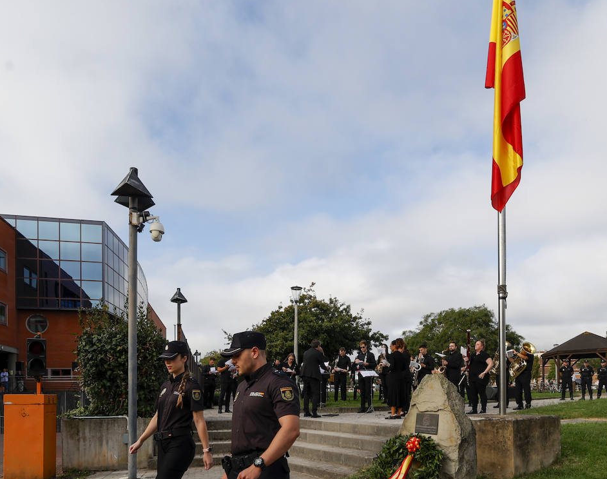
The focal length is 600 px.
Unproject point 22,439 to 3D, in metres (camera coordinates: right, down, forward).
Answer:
(-4.41, 3.16, 9.40)

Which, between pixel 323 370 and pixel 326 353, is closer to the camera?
pixel 323 370

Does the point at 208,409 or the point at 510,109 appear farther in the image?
the point at 208,409

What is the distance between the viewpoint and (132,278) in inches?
381

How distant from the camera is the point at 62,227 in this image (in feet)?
149

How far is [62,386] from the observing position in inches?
1584

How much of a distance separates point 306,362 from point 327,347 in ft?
78.6

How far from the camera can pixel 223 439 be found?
11.2 m

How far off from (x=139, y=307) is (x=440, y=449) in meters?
6.82

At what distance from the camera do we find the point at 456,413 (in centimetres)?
668

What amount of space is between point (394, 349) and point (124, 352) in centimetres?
544

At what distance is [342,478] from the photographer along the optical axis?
26.6ft

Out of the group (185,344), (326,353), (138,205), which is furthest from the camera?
(326,353)

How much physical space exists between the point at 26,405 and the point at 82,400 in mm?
2387

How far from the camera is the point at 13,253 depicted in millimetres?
44145

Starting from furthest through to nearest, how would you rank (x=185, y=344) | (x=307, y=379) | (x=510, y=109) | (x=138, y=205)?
(x=307, y=379) > (x=138, y=205) > (x=510, y=109) > (x=185, y=344)

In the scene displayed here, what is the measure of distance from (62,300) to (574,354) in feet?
116

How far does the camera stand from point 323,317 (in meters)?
37.7

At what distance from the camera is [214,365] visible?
2324cm

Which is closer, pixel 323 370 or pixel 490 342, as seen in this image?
pixel 323 370

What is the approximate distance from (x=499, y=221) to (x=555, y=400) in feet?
62.6

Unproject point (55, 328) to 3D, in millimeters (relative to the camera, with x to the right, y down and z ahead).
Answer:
(-18142, 6551, 43998)

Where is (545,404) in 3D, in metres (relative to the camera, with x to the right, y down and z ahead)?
(7.99, 5.45, 19.38)
